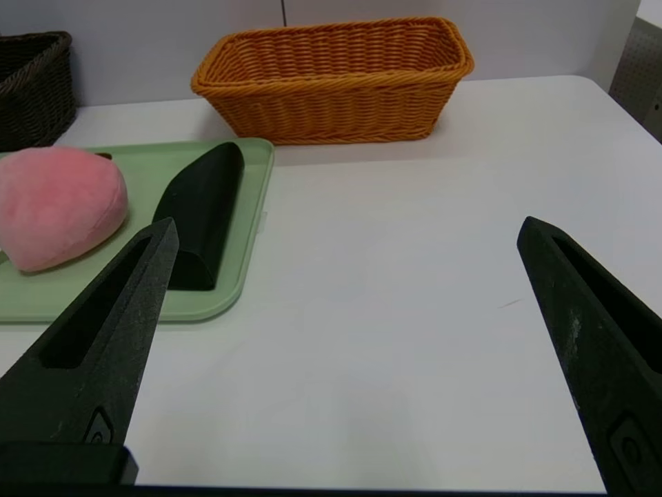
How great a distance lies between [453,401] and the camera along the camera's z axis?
0.873ft

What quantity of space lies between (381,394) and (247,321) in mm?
110

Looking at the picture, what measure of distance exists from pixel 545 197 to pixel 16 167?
17.74 inches

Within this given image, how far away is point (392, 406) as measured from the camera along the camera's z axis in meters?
0.27

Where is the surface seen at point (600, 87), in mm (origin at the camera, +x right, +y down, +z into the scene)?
(370, -222, 632)

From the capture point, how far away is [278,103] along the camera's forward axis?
18.14 inches

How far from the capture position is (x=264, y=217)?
0.42 metres

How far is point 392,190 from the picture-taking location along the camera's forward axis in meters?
0.43

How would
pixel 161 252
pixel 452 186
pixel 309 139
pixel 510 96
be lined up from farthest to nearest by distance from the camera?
pixel 510 96, pixel 309 139, pixel 452 186, pixel 161 252

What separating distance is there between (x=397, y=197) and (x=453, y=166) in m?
0.08

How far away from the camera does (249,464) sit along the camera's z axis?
0.24 meters

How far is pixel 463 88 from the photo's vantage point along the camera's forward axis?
1.974 ft

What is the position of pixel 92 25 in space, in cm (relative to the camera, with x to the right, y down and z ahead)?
(-32.8, -30.5, 59.4)

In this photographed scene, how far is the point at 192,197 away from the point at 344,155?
0.599 feet

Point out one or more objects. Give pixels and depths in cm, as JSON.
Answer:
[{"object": "case", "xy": [201, 210], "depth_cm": 36.4}]

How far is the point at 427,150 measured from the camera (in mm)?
484

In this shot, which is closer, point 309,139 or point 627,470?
point 627,470
